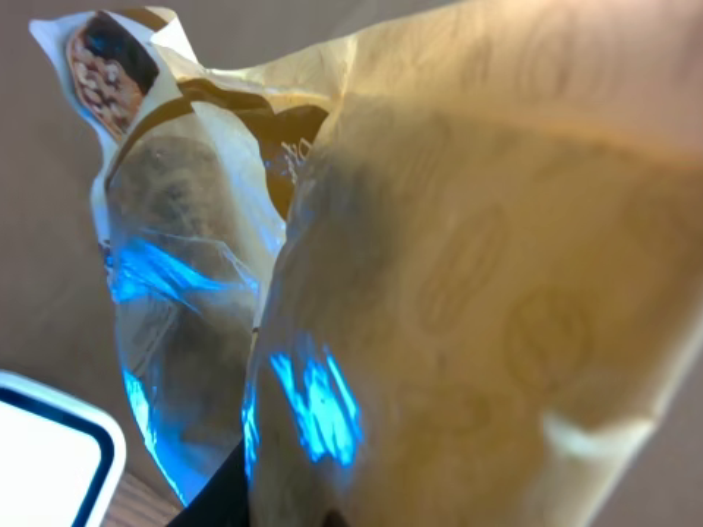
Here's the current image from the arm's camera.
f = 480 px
dist the spot at pixel (28, 359) to the spot at pixel (69, 302) in inches? Answer: Around 2.3 inches.
Need depth of the spot at pixel (90, 318) from the camera. I need it in inches. Answer: Around 11.0 inches.
Guess how far the spot at pixel (31, 49) is from the lens. I need it in inches. Answer: Around 8.6 inches.
Report the point-to-point distance between the spot at pixel (90, 318) and the spot at pixel (41, 356). I need it in inches. Answer: Around 2.0 inches.
between the spot at pixel (41, 356) and the spot at pixel (71, 142) which is further from camera Answer: The spot at pixel (41, 356).
Is it the case that the spot at pixel (69, 302) is closer to the camera than the spot at pixel (21, 126)? Answer: No.
If you measured straight from the spot at pixel (21, 126) to the spot at pixel (71, 142) with a ruler, what would you get in inches? Answer: Around 1.0 inches.
